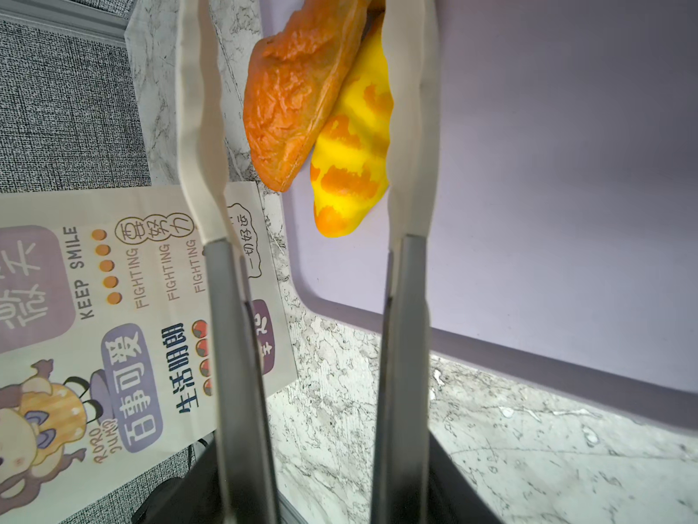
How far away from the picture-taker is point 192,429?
0.246 metres

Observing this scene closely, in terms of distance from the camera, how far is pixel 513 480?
0.611 ft

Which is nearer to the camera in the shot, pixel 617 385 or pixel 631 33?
pixel 631 33

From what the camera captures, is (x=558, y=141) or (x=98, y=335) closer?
(x=558, y=141)

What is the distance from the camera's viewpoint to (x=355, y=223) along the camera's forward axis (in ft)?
0.649

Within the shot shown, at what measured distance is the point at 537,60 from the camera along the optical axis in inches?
5.24

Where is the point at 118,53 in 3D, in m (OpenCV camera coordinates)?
(-0.495, -0.418, 0.574)

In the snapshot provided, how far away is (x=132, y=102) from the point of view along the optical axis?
0.599m

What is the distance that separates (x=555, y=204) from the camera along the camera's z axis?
0.461 feet

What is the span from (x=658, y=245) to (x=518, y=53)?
0.094 meters

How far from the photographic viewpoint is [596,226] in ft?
0.437

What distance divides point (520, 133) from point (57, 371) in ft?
0.996

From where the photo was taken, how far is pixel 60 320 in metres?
0.183

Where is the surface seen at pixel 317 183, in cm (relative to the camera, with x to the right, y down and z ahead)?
(-2.2, -4.8, 18.9)

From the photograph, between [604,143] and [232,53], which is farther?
[232,53]

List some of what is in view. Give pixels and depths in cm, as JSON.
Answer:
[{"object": "fake bread", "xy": [350, 149], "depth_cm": 16.8}, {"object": "tray", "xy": [599, 158], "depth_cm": 12.8}]

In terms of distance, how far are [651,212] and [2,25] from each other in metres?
0.877

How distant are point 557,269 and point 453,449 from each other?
5.32 inches
